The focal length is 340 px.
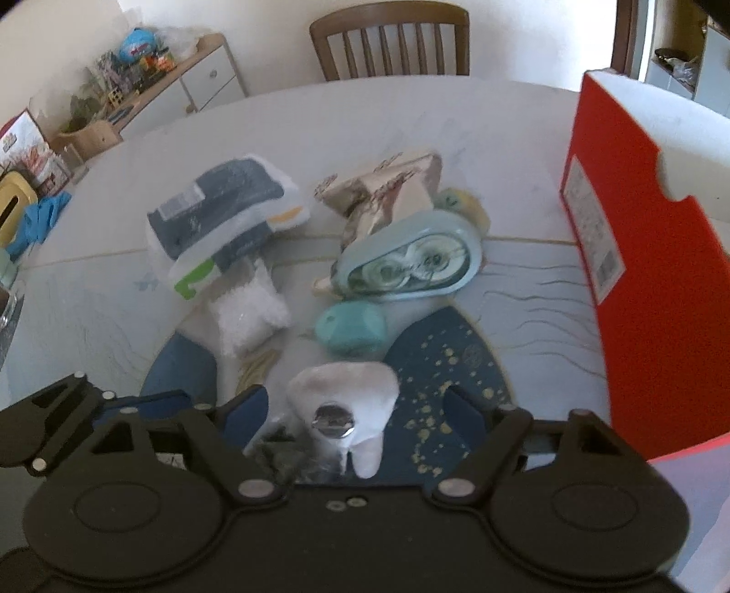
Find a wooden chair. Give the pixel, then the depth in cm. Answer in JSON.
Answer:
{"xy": [388, 41], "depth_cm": 77.0}

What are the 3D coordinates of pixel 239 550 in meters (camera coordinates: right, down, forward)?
(-0.018, 0.036, 0.040)

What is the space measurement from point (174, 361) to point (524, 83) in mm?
495

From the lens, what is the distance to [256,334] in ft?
0.639

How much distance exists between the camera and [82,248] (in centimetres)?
33.1

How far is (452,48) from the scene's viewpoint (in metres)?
0.736

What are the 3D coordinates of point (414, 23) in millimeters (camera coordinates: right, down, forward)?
(164, -822, 702)

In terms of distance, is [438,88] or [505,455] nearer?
[505,455]

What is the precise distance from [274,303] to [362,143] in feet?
0.640

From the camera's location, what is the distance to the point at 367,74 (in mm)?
864

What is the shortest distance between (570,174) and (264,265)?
22.5cm

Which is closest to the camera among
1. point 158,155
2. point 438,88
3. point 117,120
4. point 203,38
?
point 438,88

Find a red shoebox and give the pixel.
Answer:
(647, 255)

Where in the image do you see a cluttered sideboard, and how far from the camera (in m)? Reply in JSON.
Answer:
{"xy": [151, 86], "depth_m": 0.654}

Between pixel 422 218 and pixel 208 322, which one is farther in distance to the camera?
pixel 208 322

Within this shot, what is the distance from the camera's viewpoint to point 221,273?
0.204m

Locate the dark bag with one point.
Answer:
(283, 451)

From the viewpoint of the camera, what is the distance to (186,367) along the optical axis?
0.209 m

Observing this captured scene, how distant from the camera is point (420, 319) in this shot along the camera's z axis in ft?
0.640

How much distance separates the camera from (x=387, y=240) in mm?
177

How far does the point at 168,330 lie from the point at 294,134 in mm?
245
